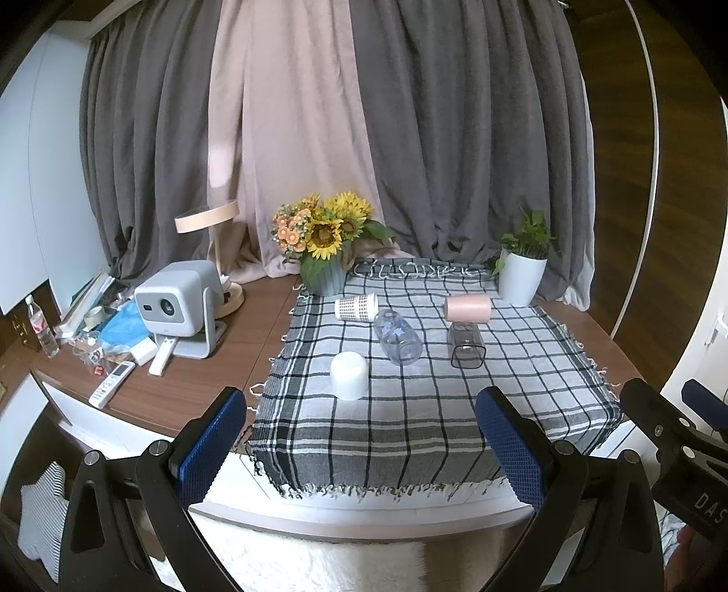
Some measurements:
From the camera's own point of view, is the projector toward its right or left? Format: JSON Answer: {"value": "left"}
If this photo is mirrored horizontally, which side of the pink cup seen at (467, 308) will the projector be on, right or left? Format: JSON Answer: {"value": "right"}
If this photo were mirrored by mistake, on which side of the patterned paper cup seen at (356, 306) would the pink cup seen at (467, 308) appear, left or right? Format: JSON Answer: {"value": "left"}
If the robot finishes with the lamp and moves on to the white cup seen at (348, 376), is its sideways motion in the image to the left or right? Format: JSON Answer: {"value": "right"}
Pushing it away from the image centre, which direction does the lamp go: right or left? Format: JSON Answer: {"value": "left"}
